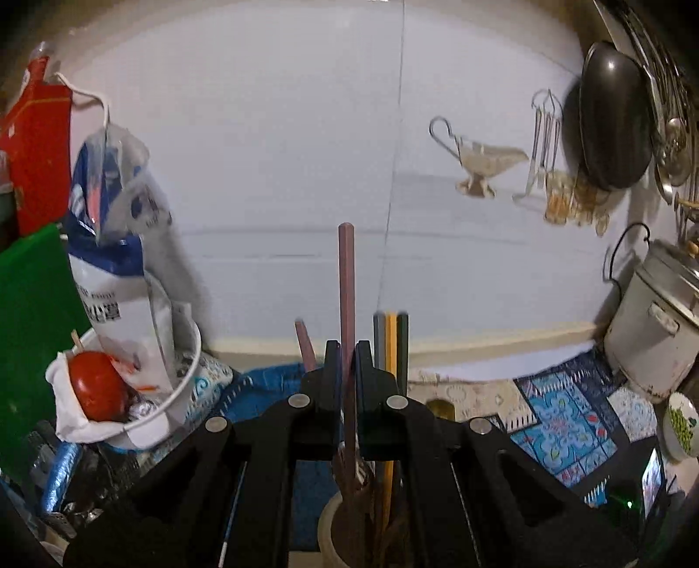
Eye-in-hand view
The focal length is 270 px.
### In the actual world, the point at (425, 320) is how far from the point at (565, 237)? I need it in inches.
Roughly 10.0 in in a straight line.

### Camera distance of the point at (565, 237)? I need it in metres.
Close to 0.302 m.

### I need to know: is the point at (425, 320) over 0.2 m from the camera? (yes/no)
yes

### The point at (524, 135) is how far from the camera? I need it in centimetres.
The camera is 23.1 cm from the point at (524, 135).

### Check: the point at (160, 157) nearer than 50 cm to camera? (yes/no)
yes

